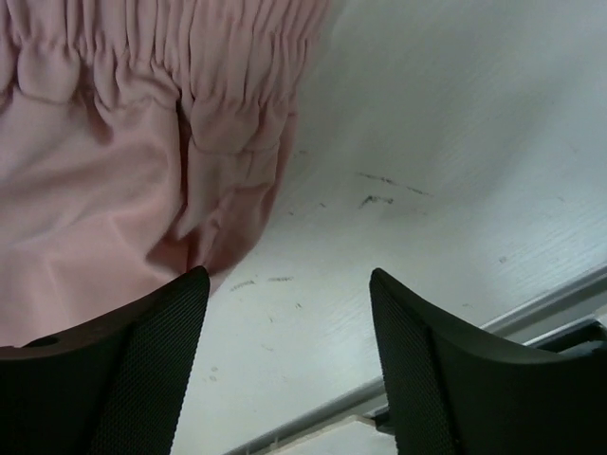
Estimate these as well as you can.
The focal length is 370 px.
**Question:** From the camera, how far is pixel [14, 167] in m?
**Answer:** 0.134 meters.

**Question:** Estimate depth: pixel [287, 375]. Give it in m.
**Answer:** 0.277 meters.

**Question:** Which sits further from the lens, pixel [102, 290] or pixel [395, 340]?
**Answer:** Pixel [102, 290].

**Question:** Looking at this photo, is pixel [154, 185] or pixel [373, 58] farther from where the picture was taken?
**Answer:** Pixel [154, 185].

